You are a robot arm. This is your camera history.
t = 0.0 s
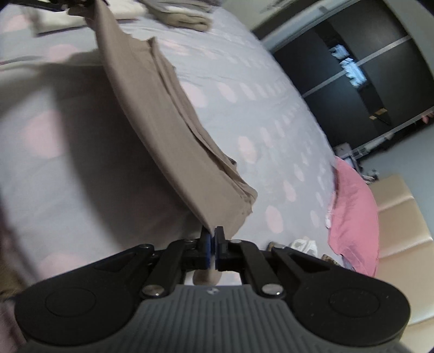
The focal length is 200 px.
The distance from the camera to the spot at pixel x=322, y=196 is 801 millimeters.
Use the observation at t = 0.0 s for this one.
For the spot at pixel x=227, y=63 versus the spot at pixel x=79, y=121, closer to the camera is the spot at pixel x=79, y=121.
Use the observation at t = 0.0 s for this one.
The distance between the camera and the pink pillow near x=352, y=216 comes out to 763 millimeters.
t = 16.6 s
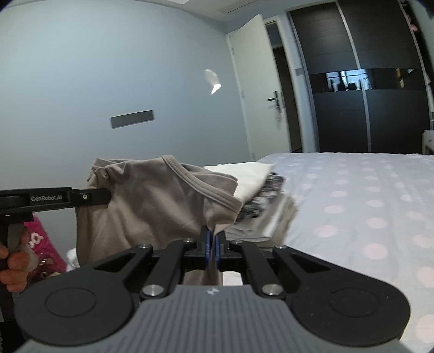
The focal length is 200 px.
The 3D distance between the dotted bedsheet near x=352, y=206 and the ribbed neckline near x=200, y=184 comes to 703 millimeters.
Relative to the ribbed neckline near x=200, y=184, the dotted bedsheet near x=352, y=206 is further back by 462 millimeters.
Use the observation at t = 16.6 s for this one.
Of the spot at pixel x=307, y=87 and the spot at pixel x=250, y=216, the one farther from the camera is the spot at pixel x=307, y=87.
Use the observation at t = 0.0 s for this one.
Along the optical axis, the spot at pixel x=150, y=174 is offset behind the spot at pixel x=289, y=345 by 244 millimeters.
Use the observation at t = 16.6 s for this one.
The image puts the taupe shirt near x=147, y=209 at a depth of 167 millimeters.
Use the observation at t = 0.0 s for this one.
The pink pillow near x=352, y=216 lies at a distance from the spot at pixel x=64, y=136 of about 1020 millimeters.
